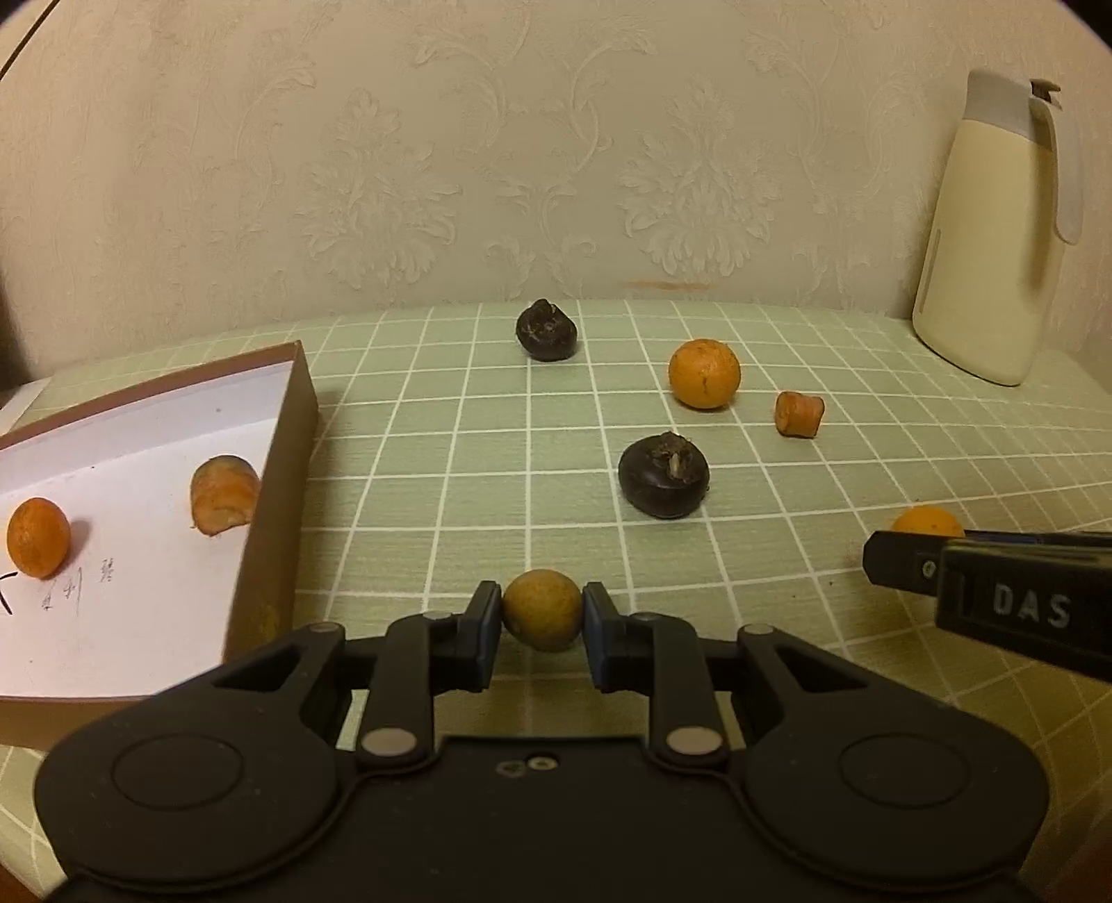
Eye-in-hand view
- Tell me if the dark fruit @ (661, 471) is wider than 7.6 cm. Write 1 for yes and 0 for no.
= 0
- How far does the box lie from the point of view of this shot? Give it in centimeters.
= 17.2
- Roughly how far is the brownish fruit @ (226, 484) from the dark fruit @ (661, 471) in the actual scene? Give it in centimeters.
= 18.4
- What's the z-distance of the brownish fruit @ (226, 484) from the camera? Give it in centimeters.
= 19.3
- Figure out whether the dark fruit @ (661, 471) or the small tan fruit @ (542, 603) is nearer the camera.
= small tan fruit
